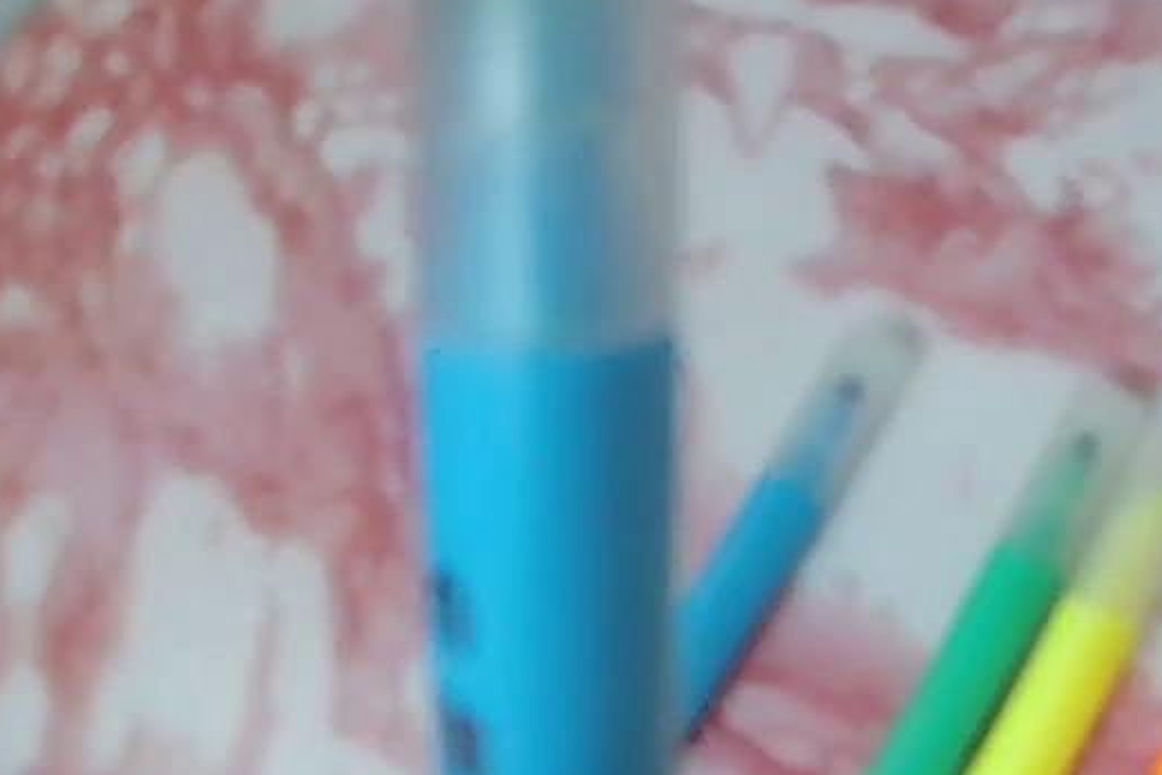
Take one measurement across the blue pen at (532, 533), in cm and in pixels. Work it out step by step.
True span ≈ 1.4 cm
Opposite edges: (423, 533), (673, 533)
Apparent span = 673 − 423 = 250 px
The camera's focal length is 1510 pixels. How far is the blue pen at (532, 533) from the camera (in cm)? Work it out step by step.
Depth = focal length × true span ÷ apparent span = 1510 × 1.4 ÷ 250 = 8.5 cm
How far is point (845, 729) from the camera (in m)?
0.262
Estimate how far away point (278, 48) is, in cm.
47.5
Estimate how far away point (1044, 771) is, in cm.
22.9
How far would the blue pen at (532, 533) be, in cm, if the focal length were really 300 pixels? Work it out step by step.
Depth = focal length × true span ÷ apparent span = 300 × 1.4 ÷ 250 = 1.7 cm
